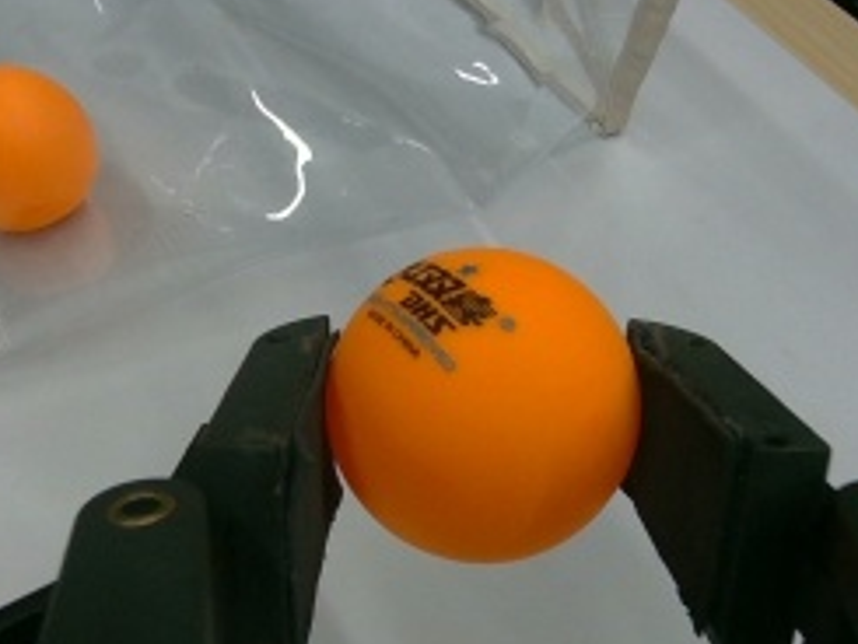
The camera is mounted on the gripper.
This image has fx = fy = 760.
What width must the gripper clear to close on the orange ball?
3.2 centimetres.
